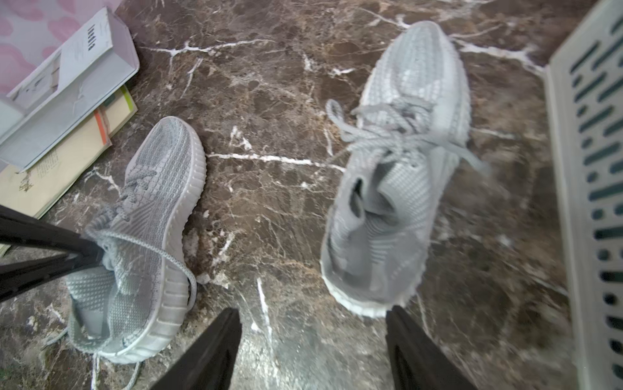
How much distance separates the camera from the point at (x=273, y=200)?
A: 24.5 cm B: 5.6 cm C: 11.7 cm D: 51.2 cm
A

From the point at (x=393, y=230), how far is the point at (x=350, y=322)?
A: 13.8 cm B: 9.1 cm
B

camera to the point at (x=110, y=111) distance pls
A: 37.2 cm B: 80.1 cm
A

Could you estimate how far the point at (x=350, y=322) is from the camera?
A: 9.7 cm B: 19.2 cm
B

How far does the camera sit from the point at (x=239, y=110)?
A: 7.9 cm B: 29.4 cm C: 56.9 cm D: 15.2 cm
B

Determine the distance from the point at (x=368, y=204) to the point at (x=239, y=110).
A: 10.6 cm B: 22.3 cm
B

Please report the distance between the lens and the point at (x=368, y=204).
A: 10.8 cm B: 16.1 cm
B

